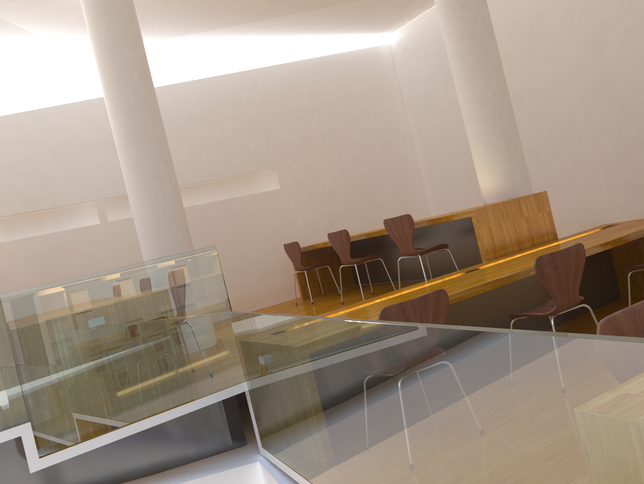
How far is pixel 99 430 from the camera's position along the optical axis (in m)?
2.97

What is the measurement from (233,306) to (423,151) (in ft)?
11.4

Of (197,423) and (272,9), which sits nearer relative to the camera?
(197,423)

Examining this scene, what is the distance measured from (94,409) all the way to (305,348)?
124 cm

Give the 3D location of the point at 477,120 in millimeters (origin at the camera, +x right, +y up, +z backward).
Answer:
(1330, 1036, -5182)

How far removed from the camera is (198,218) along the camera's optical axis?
7.14 meters

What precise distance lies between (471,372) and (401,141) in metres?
7.44

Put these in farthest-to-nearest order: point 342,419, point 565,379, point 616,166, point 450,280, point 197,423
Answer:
point 616,166
point 450,280
point 197,423
point 342,419
point 565,379

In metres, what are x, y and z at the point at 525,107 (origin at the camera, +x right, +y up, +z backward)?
(2.31, 1.52, -6.87)

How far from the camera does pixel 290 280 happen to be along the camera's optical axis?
760 centimetres

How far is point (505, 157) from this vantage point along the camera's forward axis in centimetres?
512

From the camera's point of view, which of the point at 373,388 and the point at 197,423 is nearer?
the point at 373,388

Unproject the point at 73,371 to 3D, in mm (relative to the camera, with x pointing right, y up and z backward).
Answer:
(-1189, -620, -2937)

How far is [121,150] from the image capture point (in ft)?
16.7

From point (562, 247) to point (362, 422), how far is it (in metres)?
2.48

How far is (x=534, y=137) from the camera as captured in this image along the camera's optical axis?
6.85 metres

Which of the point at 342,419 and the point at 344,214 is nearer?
the point at 342,419

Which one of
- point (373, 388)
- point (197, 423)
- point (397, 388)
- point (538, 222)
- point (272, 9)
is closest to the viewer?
point (397, 388)

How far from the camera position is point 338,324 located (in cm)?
206

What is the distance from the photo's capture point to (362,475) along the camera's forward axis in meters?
2.17

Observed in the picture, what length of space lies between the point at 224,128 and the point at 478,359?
6.43 metres

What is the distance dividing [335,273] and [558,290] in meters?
4.30

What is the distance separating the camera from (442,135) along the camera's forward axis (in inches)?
321
